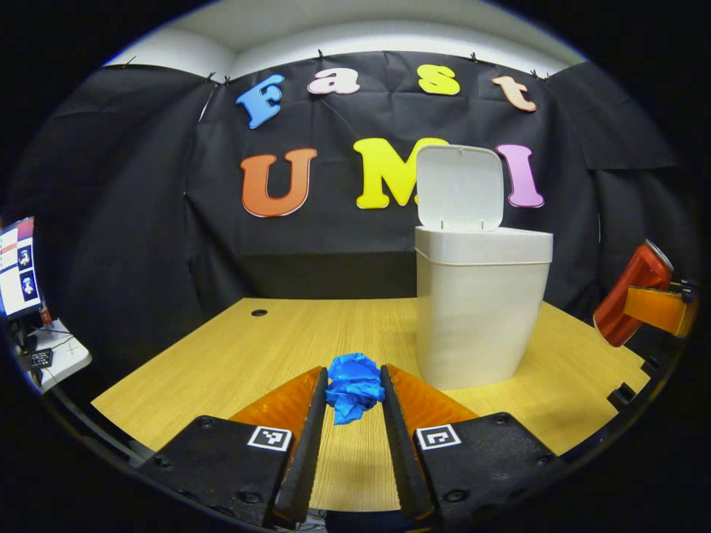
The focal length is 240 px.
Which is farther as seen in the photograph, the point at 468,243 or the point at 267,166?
the point at 267,166

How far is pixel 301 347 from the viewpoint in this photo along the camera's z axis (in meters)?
0.48

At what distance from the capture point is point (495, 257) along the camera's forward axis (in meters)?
0.23

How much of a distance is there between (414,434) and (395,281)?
28.77 inches

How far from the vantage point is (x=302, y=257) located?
0.79m

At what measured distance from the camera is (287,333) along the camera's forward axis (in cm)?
54.6

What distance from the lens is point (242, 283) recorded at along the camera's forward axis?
818 millimetres

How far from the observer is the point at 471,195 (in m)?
0.42

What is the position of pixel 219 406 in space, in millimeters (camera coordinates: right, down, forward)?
(-219, 252, 269)

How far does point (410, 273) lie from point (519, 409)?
598mm

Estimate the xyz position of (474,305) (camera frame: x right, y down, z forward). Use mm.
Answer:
(145, 53, 259)

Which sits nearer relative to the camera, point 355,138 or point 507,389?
point 507,389

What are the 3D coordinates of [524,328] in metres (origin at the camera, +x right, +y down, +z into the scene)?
(0.240, 0.098, 0.262)

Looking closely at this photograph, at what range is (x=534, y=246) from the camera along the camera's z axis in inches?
8.84

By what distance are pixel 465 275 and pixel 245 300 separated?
761 millimetres

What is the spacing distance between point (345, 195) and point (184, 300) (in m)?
0.77

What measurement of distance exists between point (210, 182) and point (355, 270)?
68.6 cm

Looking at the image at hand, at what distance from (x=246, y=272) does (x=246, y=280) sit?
1.43 inches

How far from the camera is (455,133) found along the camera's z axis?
2.305 ft

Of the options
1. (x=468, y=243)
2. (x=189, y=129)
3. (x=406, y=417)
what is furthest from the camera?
(x=189, y=129)

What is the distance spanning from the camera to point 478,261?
0.24 meters

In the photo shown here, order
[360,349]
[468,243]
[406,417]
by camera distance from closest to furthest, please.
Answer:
[406,417]
[468,243]
[360,349]
